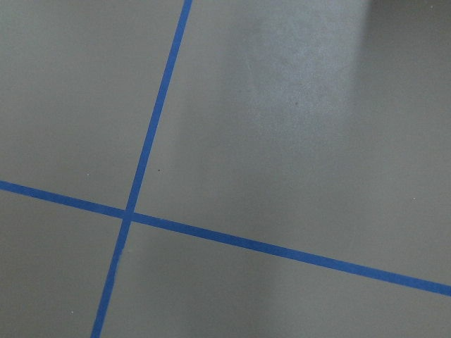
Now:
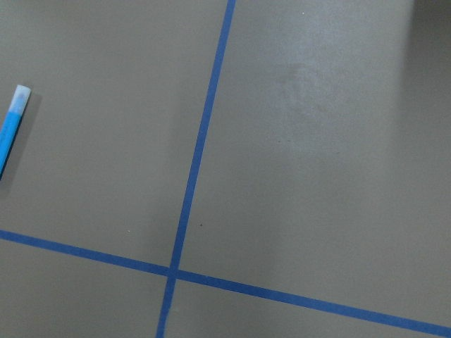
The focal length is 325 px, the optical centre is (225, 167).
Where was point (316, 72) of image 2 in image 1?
[280, 25]
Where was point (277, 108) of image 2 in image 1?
[240, 59]
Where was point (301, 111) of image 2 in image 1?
[263, 62]
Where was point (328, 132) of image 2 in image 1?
[288, 83]
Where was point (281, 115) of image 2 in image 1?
[243, 65]
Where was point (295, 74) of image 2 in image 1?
[259, 28]
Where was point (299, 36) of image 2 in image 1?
out of view
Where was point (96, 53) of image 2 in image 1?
out of view
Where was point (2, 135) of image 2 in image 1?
out of view
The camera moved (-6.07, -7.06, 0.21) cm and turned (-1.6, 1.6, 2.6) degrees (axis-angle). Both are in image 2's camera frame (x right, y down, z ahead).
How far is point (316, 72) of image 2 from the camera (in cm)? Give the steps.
In image 1: (280, 25)
Lens distortion: small
With the camera's turn undone = (280, 25) rotated by (1.6, -1.6, -2.6) degrees = (265, 12)
Parallax in y = 12 − 72 = -60 px
Pixels from centre = 12 − 167 = -155 px
Depth = (focal length × move down − pixels from centre × move ahead) / parallax = (325 × (-7.06) − (-155) × 0.21) / (-60) = (-2294.5 − (-32.55)) / (-60) = -2261.95 / (-60) = 37.7 cm
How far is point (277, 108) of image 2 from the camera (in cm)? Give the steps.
In image 1: (240, 59)
Lens distortion: small
With the camera's turn undone = (240, 59) rotated by (1.6, -1.6, -2.6) degrees = (226, 49)
Parallax in y = 49 − 108 = -59 px
Pixels from centre = 49 − 167 = -118 px
Depth = (focal length × move down − pixels from centre × move ahead) / parallax = (325 × (-7.06) − (-118) × 0.21) / (-59) = (-2294.5 − (-24.78)) / (-59) = -2269.72 / (-59) = 38.5 cm
